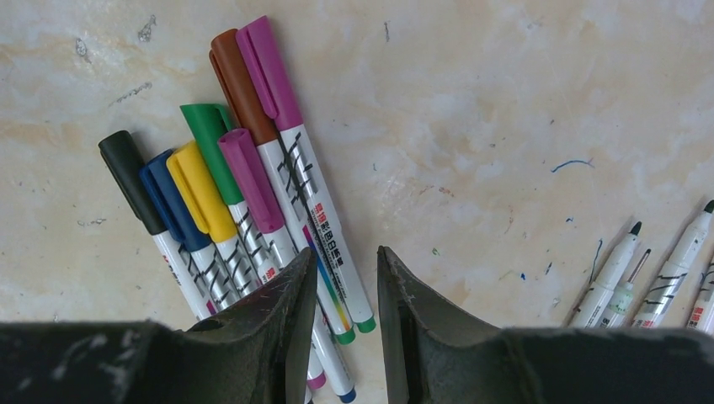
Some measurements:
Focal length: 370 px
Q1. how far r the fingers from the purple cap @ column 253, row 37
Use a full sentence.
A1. The distance separating the purple cap @ column 253, row 37 from the fingertips is 0.089m.

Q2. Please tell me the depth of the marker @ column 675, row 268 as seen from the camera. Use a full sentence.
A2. The range from the camera to the marker @ column 675, row 268 is 0.184m.

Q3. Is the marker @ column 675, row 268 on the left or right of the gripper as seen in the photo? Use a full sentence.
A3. To bring the tool in line with the marker @ column 675, row 268, nudge it right.

